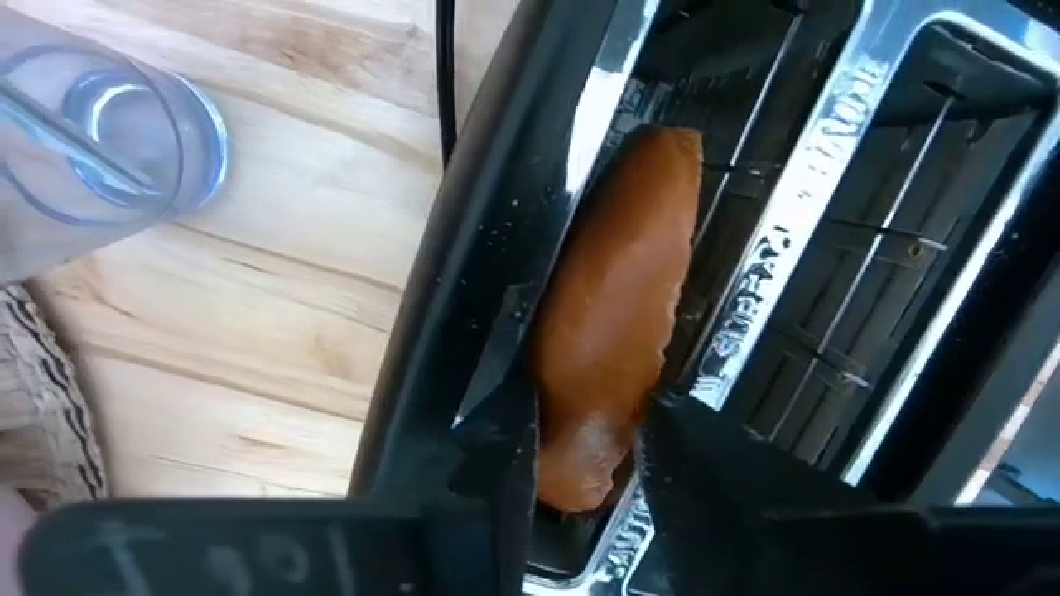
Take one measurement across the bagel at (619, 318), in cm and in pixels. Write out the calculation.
Actual size ~ 2.3 cm
Opposite edges: (545, 298), (671, 332)
Size in the image = sqrt((671 - 545)**2 + (332 - 298)**2) = 131 px
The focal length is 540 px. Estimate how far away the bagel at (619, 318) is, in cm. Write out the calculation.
Distance = focal length * actual size / size in the image = 540 * 2.3 / 131 = 9.5 cm
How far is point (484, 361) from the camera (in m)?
0.094
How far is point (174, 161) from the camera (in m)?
0.227
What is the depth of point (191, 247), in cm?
23.8
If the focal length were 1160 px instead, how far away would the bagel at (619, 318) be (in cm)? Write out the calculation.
Distance = focal length * actual size / size in the image = 1160 * 2.3 / 131 = 20.4 cm
